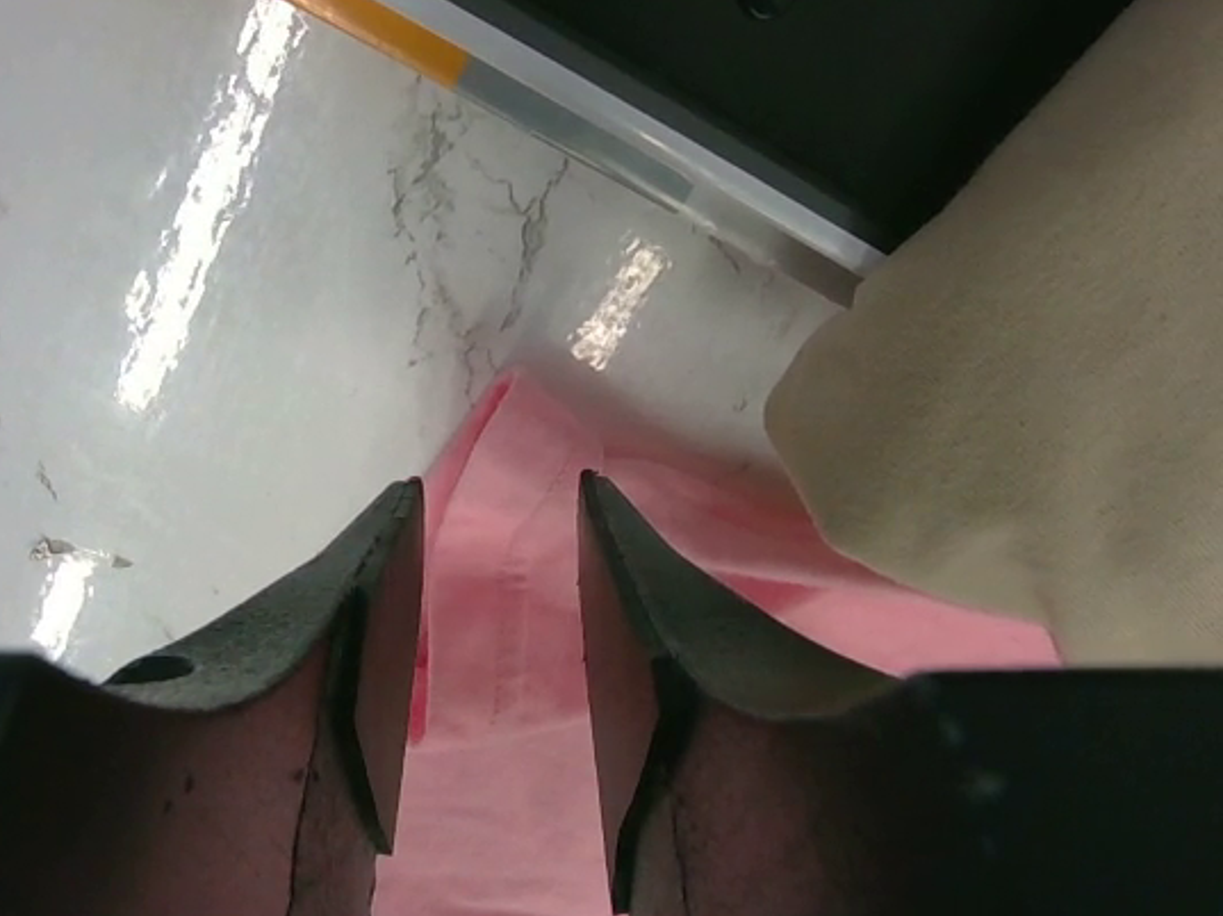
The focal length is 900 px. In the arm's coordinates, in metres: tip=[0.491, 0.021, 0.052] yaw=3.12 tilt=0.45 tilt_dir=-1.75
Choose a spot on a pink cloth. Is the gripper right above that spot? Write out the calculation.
Pink cloth: pixel (502, 853)
Spot straight below the gripper: (487, 419)
Error right in the picture ≈ 0.002 m
Error up in the picture ≈ -0.143 m
Picture right, in the arm's axes = (cos(yaw), sin(yaw)) = (cos(3.12), sin(3.12)) = (-1.000, 0.022)
Picture up, in the arm's axes = (-sin(yaw), cos(yaw)) = (-0.022, -1.000)
Move = error right * picture right + error up * picture up = 0.002 * (-1.000, 0.022) + (-0.143) * (-0.022, -1.000) = (0.001, 0.143) m
Target = tip + move = (0.491, 0.021) + (0.001, 0.143) = (0.492, 0.164) m
Distance to move = sqrt(0.001^2 + 0.143^2) = 0.143 m
Lined up (within 0.02 m)? 0.143 >= 0.02, so no
